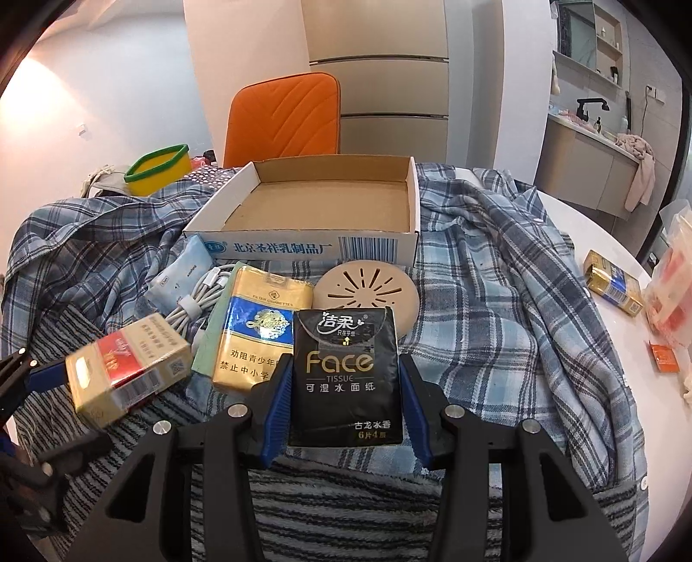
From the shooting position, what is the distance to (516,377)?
14.5 cm

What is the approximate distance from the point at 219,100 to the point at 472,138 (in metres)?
1.557

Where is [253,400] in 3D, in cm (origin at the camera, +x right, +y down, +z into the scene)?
(-3.2, 3.8, 8.3)

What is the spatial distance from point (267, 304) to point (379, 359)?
3.49 inches

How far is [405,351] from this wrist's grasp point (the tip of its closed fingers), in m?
0.049

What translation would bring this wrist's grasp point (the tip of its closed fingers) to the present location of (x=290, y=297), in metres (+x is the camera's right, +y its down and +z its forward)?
(-0.038, -0.032, 0.046)

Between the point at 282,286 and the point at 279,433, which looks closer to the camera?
the point at 279,433

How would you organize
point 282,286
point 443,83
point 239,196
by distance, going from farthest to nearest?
point 443,83, point 239,196, point 282,286

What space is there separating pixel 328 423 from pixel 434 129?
3.527 feet

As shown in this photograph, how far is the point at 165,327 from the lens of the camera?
0.147m

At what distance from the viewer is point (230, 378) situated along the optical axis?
0.128m

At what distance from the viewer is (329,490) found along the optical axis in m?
0.092

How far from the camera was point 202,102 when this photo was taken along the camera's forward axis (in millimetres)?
1221

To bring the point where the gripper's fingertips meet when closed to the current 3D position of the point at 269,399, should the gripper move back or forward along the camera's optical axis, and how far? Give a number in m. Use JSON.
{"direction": "back", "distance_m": 0.046}

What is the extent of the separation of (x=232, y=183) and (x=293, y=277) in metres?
0.192

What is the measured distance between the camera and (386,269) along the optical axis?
20.8 centimetres

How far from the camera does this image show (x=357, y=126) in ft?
2.951

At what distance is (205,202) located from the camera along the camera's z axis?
354 mm

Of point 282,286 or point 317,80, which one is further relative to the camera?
point 317,80

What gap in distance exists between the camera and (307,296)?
183 millimetres

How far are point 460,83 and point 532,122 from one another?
52.7 cm

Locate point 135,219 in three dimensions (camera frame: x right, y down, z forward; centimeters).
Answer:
(-28.3, -9.7, 26.4)

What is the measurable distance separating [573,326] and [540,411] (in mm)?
71

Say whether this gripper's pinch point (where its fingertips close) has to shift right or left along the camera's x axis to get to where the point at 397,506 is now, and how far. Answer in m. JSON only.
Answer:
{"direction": "right", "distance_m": 0.021}

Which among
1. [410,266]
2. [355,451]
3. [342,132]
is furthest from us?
[342,132]

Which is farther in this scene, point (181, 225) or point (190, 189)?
point (190, 189)

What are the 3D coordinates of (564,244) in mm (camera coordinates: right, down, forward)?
(234, -50, 210)
